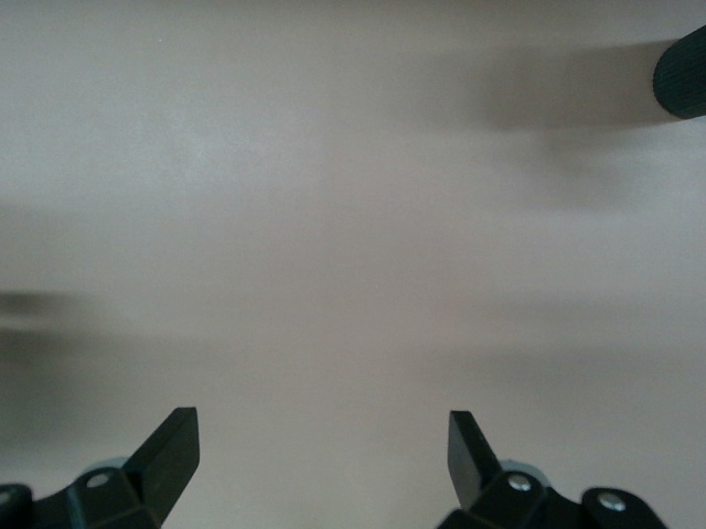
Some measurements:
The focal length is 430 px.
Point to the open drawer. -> I'd need a view that shows the open drawer, and this one doesn't.
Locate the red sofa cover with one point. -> I can't tell, because I don't see any red sofa cover.
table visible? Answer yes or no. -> yes
